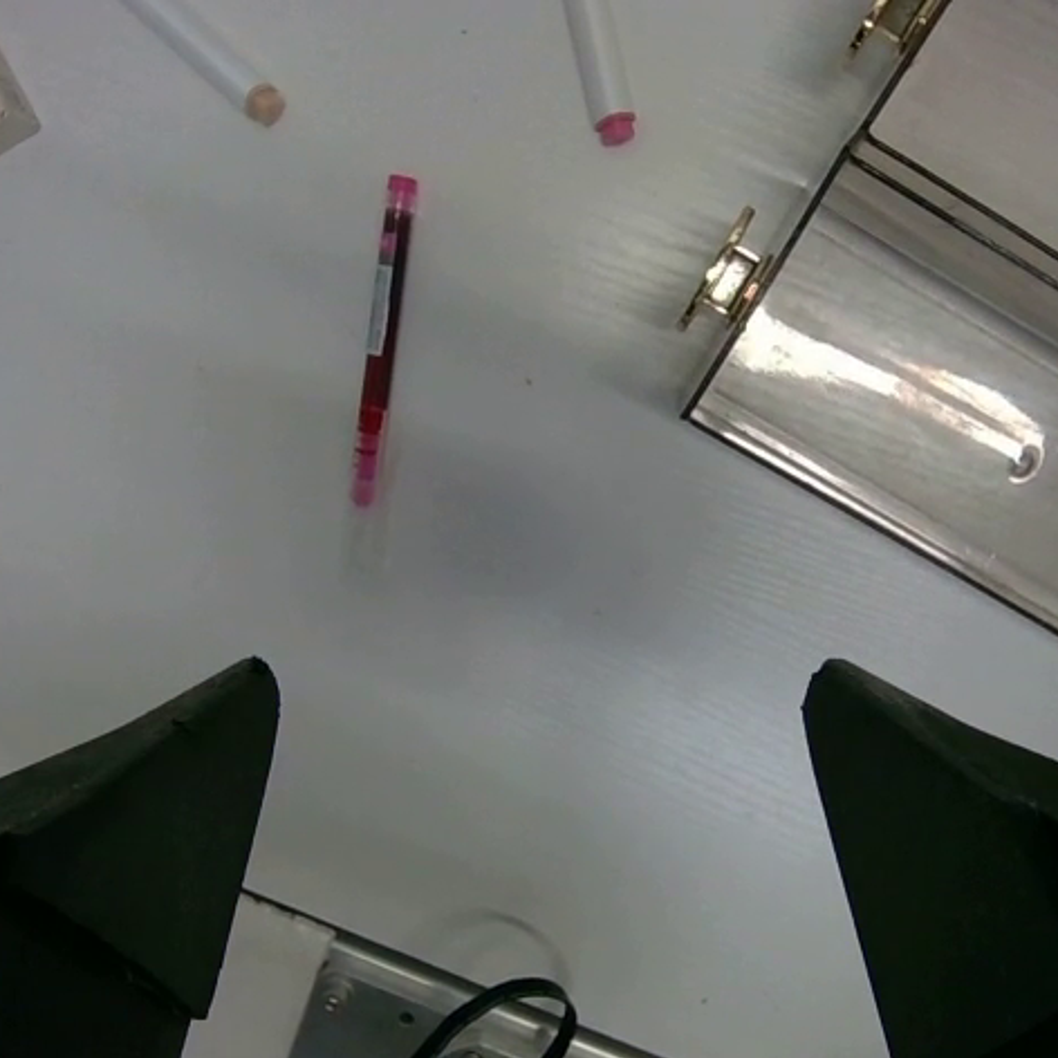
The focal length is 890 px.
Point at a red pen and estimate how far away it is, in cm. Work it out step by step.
Pixel: (402, 189)
Endpoints: (360, 505), (405, 174)
Span in the image = √((405 − 360)² + (505 − 174)²) = 334 px
Real span ≈ 11.3 cm
Distance from the camera = focal length × real span ÷ span in the image = 890 × 11.3 ÷ 334 = 30.1 cm
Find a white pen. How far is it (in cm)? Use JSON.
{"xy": [597, 66], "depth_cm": 27.5}
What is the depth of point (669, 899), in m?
0.34
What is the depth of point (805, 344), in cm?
29.0
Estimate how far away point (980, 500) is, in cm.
29.5
